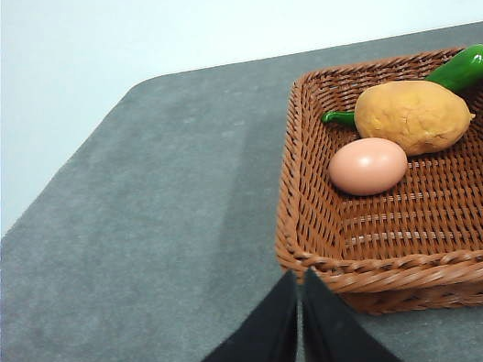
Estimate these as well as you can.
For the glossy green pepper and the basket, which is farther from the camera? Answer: When the glossy green pepper and the basket are compared by camera distance, the farther is the glossy green pepper.
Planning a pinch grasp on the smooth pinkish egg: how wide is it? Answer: In reality, the smooth pinkish egg is 59 mm wide.
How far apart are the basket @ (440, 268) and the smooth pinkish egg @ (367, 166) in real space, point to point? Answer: A straight line from the basket to the smooth pinkish egg would be 124 mm long.
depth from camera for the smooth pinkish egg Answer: The smooth pinkish egg is at a depth of 302 mm.
